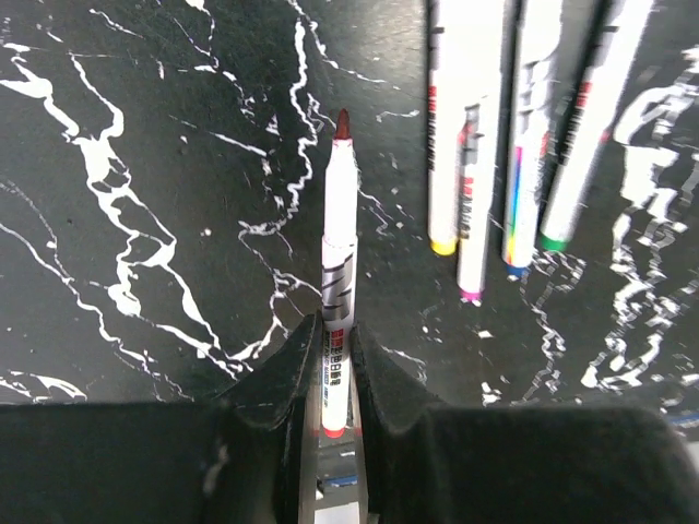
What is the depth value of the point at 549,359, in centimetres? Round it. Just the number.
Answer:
25
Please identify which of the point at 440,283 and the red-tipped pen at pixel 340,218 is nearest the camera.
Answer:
red-tipped pen at pixel 340,218
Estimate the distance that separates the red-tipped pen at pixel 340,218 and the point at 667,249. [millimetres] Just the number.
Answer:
168
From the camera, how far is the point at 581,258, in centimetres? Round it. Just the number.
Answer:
19
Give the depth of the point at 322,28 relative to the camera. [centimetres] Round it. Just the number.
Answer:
12
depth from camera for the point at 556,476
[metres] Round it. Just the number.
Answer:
0.03
